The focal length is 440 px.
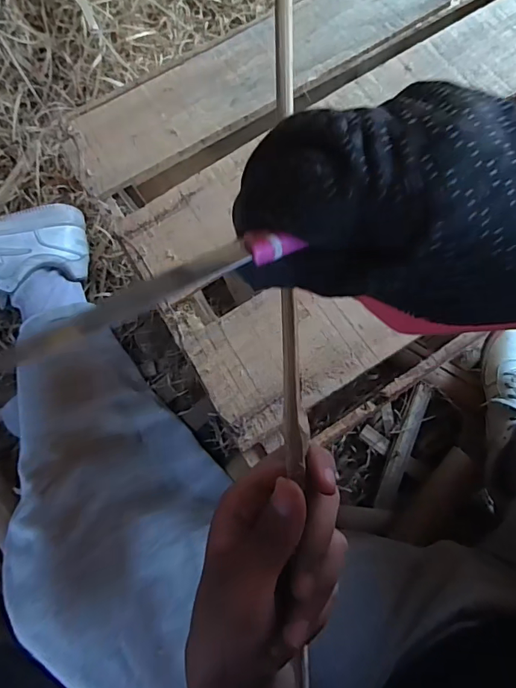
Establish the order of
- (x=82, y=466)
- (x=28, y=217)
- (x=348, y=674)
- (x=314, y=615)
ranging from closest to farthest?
(x=314, y=615) → (x=348, y=674) → (x=82, y=466) → (x=28, y=217)

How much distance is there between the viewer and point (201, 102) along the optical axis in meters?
0.384

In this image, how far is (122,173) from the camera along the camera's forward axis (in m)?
0.377

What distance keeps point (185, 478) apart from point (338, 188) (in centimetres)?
53.6

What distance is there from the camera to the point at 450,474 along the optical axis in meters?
0.550

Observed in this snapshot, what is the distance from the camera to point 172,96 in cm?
38.7

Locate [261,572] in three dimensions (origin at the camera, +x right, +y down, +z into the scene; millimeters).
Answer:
(3, 114, 234)

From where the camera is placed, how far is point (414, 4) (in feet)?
1.234

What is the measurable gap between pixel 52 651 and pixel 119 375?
0.306 meters

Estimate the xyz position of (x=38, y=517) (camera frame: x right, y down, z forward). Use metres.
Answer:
(-0.230, 0.180, 0.505)

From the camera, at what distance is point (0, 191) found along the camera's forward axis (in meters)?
0.765

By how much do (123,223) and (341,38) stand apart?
26.3cm

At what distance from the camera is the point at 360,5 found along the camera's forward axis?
0.387 metres

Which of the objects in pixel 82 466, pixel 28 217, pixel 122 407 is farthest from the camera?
pixel 28 217

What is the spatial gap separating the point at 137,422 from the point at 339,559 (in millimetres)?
419

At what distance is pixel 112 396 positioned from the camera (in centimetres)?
60.9

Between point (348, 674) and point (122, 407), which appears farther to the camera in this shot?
point (122, 407)

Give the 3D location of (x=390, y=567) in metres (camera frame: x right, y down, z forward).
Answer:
(0.137, 0.225, 0.464)

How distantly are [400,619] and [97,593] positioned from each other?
283 mm

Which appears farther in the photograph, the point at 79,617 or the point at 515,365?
the point at 515,365

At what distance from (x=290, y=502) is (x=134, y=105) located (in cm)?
36.2

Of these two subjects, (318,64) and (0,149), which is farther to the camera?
(0,149)

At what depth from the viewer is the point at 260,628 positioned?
236 mm
